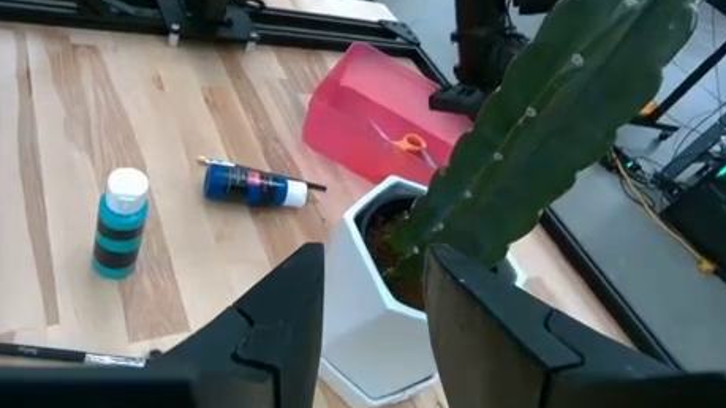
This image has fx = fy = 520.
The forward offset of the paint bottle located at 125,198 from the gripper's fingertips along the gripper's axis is twenty-three centimetres.
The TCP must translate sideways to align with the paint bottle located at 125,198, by fifteen centimetres left.
